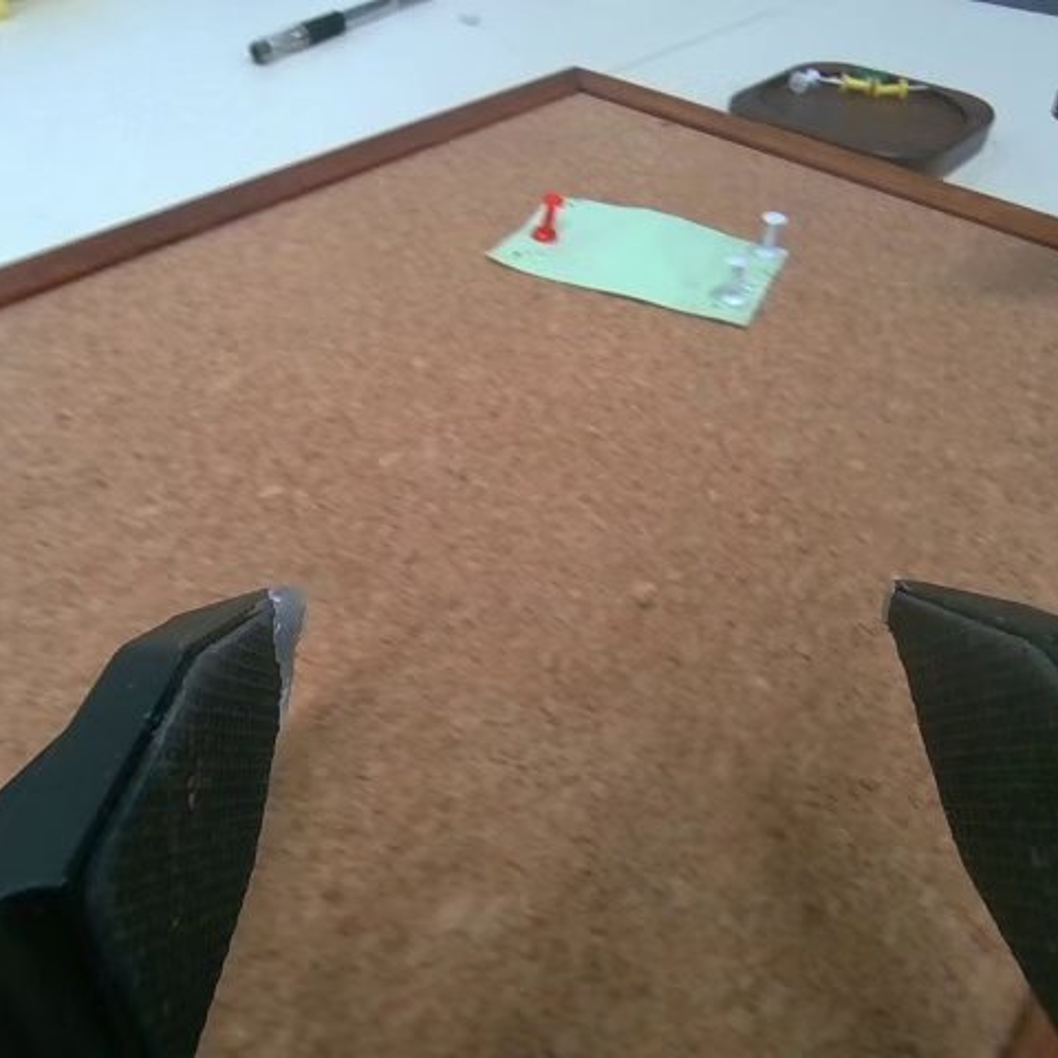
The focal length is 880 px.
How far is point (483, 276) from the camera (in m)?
0.236
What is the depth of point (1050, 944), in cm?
7.3
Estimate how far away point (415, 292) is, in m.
0.230
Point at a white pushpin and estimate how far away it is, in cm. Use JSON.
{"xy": [732, 292], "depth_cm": 23.4}
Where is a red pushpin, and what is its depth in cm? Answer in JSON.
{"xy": [543, 232], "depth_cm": 25.2}
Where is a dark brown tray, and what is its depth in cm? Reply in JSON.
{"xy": [929, 131], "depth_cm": 33.4}
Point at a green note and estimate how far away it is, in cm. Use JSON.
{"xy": [644, 254], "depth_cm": 24.7}
